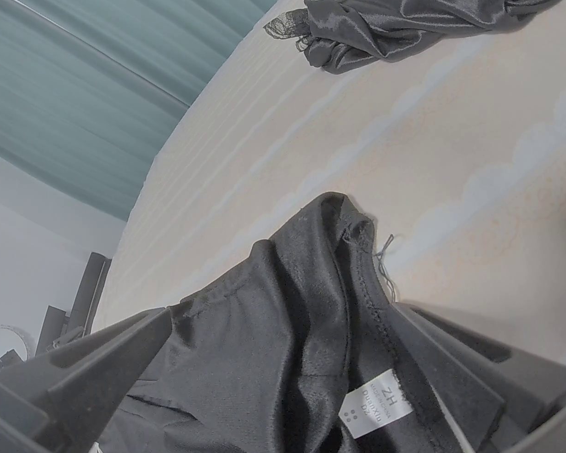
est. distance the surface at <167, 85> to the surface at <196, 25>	0.452 m.
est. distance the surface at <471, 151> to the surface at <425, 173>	0.025 m.
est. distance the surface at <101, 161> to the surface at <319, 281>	2.321 m.
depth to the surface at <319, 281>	0.123 m.
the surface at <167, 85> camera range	1.314 m.
